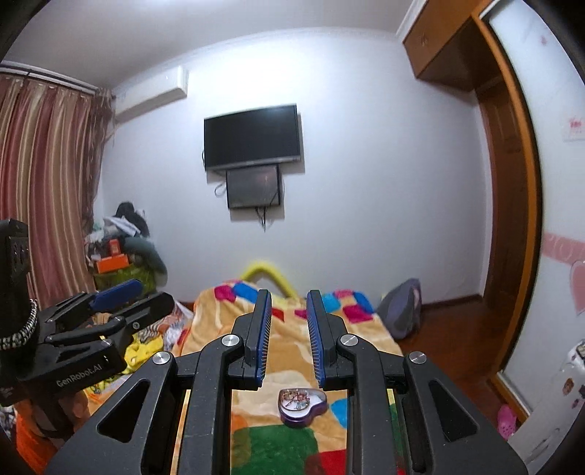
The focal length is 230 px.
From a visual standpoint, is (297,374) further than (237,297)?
No

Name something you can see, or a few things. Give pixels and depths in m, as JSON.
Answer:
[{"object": "smaller dark panel", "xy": [253, 186], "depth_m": 1.539}, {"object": "dark television", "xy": [252, 137], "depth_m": 1.475}, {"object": "grey bag", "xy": [402, 311], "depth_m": 1.347}]

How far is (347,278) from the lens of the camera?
1656mm

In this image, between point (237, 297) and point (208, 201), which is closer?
point (237, 297)

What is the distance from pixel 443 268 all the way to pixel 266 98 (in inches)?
78.25

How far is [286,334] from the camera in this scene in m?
0.734

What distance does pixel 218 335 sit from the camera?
73.2 centimetres

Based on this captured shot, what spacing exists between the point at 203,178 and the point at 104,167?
4.336 feet

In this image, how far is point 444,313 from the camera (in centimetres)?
153.2

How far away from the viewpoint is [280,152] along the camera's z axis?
4.853ft

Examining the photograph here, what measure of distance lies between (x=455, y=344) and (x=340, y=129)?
176.2 cm

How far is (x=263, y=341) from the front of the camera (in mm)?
80

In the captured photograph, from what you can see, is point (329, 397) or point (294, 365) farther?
point (294, 365)

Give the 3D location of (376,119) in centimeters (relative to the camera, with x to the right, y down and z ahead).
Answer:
(68.7, -91.9, 142.2)

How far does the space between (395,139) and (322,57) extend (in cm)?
90.2

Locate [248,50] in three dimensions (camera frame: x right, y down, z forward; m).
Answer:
(-0.319, -1.647, 1.412)

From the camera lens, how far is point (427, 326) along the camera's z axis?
55.87 inches

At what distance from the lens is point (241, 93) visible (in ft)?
4.906
